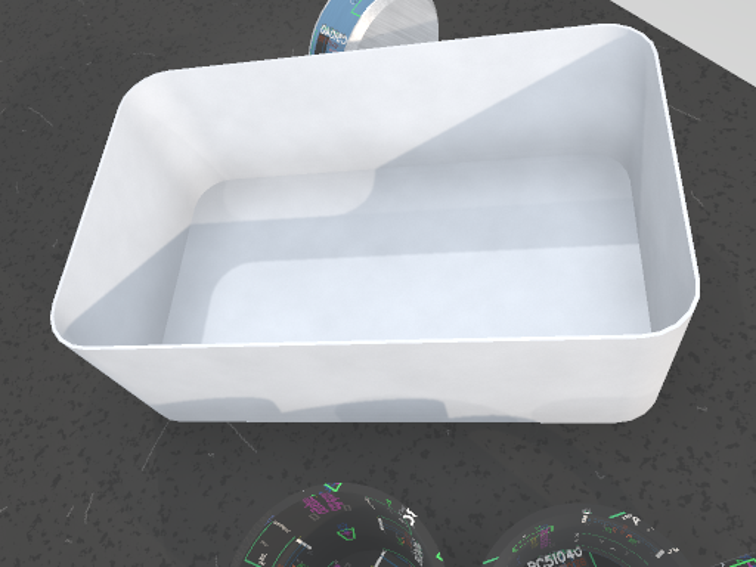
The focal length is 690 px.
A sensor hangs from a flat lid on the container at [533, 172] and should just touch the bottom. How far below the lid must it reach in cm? About 9.2 cm.
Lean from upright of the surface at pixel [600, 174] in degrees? About 90 deg.
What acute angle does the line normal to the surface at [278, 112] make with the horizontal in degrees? About 0 deg.
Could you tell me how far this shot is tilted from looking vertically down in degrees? About 32 deg.
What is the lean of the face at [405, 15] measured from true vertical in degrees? About 0 deg.
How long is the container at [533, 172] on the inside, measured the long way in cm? About 26.4 cm.
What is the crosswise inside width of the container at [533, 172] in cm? About 16.0 cm.
